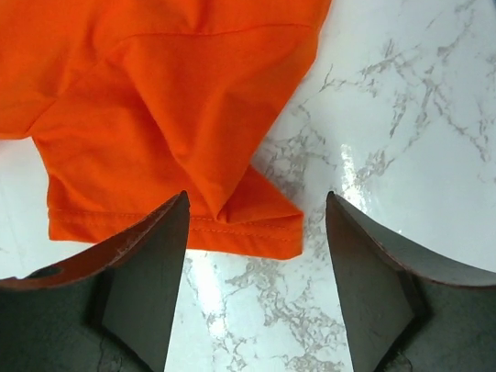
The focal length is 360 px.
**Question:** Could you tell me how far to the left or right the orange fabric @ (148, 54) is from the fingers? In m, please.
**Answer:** 0.059 m to the left

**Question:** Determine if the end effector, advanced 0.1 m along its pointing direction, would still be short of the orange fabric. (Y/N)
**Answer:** N

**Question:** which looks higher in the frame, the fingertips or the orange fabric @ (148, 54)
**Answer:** the orange fabric @ (148, 54)

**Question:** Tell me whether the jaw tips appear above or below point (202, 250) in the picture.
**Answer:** above

